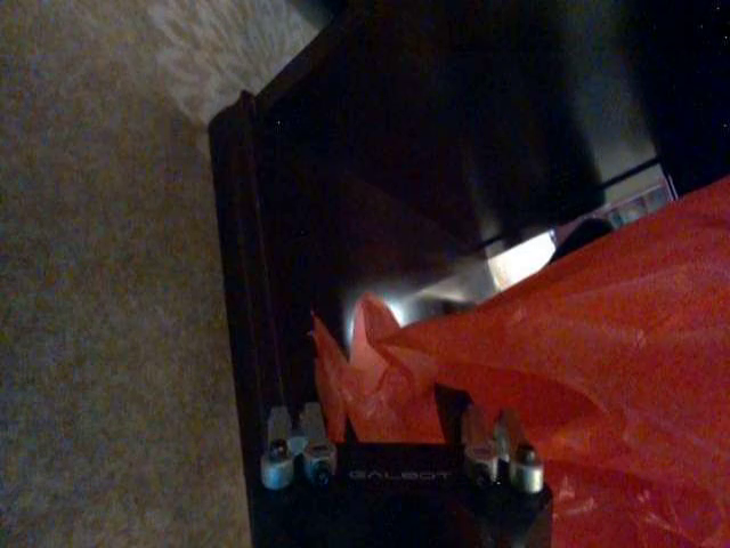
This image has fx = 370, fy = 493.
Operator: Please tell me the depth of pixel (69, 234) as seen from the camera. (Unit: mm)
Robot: 331 mm
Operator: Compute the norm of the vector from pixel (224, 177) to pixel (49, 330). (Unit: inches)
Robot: 9.0 in
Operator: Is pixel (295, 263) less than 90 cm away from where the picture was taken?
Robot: yes
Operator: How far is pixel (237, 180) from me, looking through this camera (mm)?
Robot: 459 mm
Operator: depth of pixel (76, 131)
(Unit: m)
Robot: 0.359 m
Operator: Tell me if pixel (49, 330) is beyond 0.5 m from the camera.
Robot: no
